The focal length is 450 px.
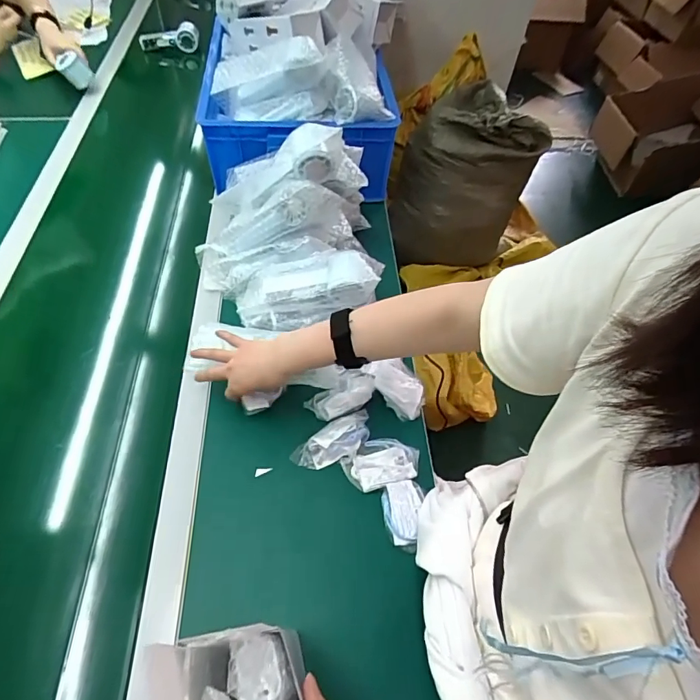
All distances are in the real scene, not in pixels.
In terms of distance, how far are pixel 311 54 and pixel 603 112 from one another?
1735 mm

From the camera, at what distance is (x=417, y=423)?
2.077 ft

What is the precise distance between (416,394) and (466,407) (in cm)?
72.1

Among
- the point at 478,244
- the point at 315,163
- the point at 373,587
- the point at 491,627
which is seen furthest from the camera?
the point at 478,244

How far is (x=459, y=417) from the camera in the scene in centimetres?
135.5

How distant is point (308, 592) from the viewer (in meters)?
0.519

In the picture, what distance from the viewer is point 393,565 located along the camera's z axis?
0.549 meters

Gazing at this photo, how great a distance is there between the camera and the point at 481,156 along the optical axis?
1513 millimetres

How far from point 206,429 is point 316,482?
0.512 feet

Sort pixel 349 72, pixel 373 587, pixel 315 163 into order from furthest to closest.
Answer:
1. pixel 349 72
2. pixel 315 163
3. pixel 373 587

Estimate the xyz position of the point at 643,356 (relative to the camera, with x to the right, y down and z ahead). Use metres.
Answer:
(0.125, 0.003, 0.193)

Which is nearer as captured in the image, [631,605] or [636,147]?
[631,605]

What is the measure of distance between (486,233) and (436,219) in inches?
8.45

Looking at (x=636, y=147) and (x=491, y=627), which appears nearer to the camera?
(x=491, y=627)

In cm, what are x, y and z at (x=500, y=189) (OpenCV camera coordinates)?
(53.6, -57.0, 160.7)

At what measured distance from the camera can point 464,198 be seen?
1.605 metres

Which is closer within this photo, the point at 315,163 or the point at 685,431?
the point at 685,431

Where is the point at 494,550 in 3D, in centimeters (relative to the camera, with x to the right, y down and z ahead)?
(12.8, 17.8, 40.0)

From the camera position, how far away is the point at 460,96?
1545 millimetres

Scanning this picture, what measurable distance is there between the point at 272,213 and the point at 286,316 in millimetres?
146

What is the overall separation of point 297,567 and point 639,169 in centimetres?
225.5

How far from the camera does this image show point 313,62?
70.9cm

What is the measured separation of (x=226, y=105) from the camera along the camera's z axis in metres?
0.776
